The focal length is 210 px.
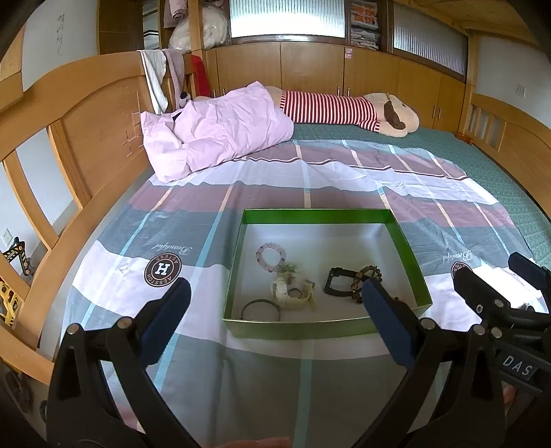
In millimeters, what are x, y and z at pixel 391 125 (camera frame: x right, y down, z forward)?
(590, -478, 888)

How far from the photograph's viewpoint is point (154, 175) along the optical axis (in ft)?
2.026

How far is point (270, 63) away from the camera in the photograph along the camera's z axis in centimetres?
99.8

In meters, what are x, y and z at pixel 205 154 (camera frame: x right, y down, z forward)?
(-0.213, -0.198, 0.602)

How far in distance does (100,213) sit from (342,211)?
592 millimetres

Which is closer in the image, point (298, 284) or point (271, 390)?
point (271, 390)

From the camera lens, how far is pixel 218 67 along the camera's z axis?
1.002 meters

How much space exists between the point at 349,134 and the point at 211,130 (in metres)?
0.624

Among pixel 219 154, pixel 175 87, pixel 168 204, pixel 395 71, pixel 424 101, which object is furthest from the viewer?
pixel 424 101

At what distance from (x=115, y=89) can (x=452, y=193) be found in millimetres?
1114

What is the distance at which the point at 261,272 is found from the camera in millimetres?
353

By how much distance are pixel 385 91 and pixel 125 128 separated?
4.618 ft

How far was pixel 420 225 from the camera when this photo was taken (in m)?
0.415

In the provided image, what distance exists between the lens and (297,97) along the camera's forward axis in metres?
0.970

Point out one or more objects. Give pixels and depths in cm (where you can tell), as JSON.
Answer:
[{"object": "black hair tie", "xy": [260, 308]}, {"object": "striped plush toy", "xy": [331, 109], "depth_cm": 96.7}, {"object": "black band", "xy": [339, 286]}, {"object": "brown bead bracelet", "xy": [370, 273]}, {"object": "wooden headboard", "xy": [86, 114]}, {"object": "green box", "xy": [320, 215], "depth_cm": 37.1}]

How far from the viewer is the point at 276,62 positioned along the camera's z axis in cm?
99.3

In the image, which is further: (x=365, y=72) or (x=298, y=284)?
(x=365, y=72)

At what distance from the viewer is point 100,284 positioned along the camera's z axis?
1.029 ft
